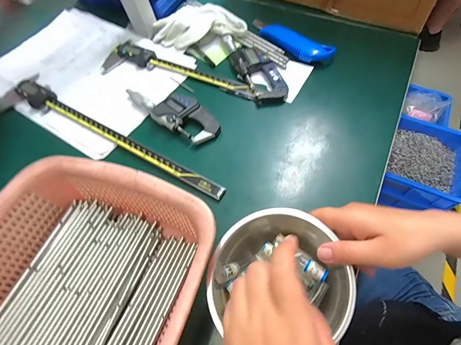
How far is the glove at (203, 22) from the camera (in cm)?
44.5
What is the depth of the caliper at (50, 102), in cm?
36.9
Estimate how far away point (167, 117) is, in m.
0.37
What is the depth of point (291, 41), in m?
0.43
